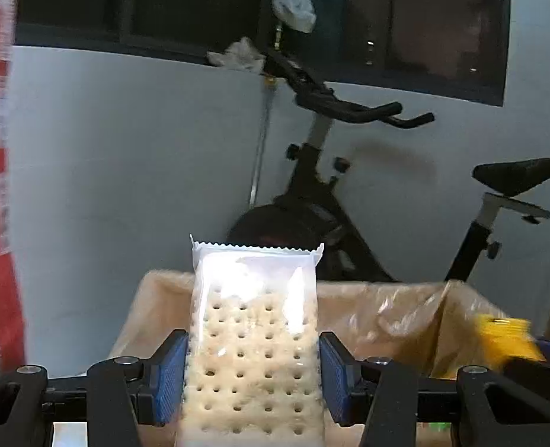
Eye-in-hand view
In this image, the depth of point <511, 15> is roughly 118 centimetres.
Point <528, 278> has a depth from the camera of 123 centimetres.
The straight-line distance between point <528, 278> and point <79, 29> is 157 centimetres.
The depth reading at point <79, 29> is 114 centimetres.
